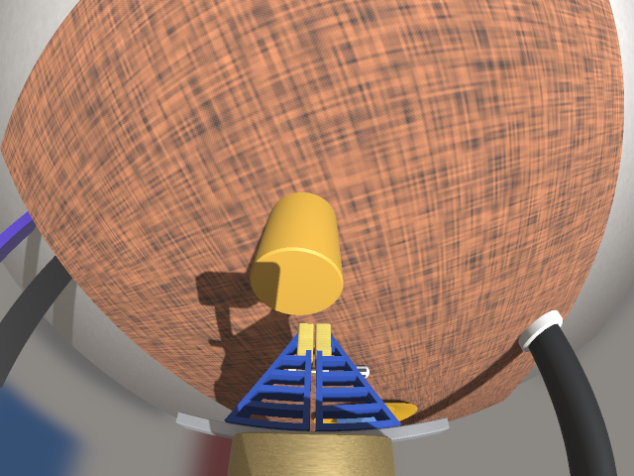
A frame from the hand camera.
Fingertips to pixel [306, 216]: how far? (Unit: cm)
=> ~6.2cm
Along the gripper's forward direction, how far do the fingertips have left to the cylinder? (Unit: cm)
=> ~0.8cm
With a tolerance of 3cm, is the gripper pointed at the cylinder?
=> nope
